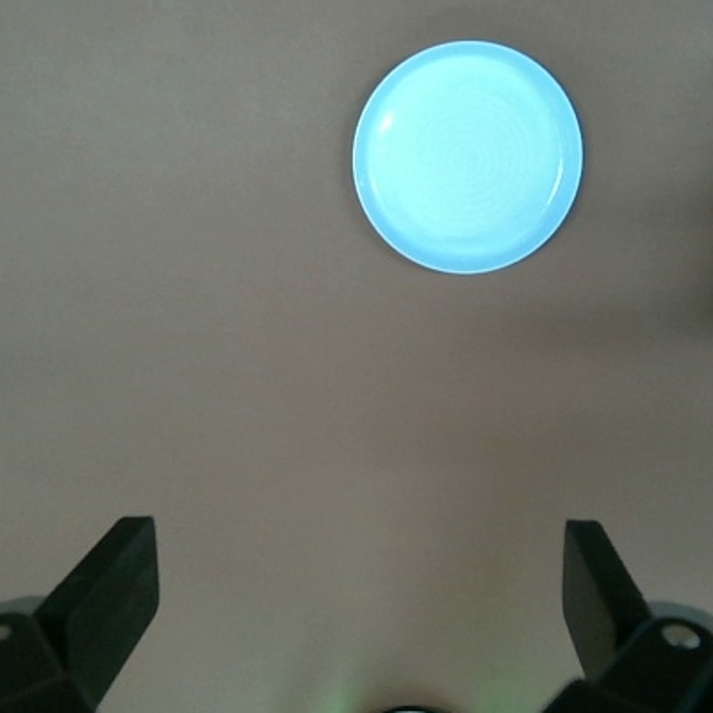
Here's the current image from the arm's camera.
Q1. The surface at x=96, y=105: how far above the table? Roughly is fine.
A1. 0 mm

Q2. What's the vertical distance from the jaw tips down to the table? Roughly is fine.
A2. 446 mm

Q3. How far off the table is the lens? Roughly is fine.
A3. 592 mm

